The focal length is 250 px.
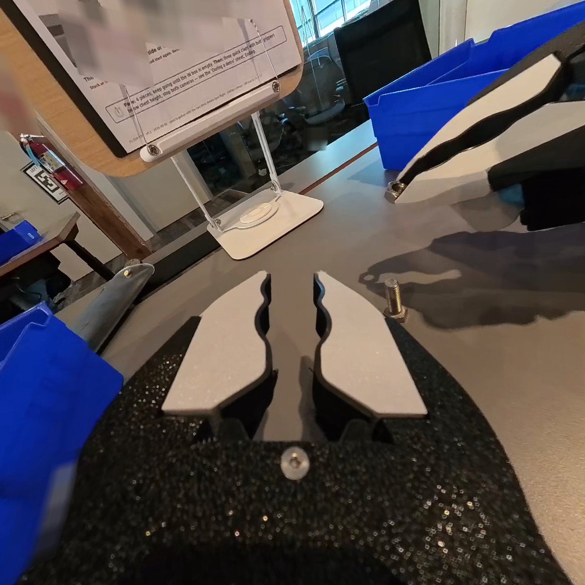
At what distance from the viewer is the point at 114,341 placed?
12.70 inches

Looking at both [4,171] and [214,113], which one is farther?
[4,171]

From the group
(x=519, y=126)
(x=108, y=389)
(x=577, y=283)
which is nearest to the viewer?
(x=519, y=126)

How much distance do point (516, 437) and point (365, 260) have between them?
0.578 feet

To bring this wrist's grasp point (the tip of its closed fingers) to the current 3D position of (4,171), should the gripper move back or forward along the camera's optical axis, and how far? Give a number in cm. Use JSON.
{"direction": "forward", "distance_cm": 234.1}

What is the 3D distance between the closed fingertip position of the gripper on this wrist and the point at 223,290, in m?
0.195

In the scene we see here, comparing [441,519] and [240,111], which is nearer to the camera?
[441,519]

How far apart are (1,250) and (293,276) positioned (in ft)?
5.858

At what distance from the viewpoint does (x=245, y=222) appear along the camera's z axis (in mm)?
427

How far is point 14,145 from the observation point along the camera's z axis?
7.978ft

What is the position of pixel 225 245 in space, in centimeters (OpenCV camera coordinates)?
(-11.0, -7.8, 40.4)

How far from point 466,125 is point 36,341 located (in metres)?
0.328

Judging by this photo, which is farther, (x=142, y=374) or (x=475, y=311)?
(x=475, y=311)

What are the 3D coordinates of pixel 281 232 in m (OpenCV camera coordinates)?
(-0.017, -0.090, 0.366)

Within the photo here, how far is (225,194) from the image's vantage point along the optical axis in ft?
11.679

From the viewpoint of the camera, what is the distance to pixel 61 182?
5.628 ft

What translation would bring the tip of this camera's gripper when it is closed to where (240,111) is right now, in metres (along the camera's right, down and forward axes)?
(-0.071, -0.238, 0.191)

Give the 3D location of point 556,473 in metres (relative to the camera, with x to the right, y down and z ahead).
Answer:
(0.118, 0.080, 0.109)

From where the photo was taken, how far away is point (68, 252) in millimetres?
3073

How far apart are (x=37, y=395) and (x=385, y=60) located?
182.0cm

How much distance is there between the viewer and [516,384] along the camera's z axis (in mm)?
137

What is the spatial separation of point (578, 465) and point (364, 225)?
0.847ft

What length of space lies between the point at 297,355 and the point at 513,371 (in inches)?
5.44

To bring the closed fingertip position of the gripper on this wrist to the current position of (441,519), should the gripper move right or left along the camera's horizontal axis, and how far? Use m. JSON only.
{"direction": "right", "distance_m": 0.026}

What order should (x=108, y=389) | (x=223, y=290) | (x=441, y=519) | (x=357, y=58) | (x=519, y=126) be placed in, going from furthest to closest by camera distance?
(x=357, y=58)
(x=223, y=290)
(x=108, y=389)
(x=519, y=126)
(x=441, y=519)

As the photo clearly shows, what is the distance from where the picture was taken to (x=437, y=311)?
0.187 m

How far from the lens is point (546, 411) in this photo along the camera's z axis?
0.125 m
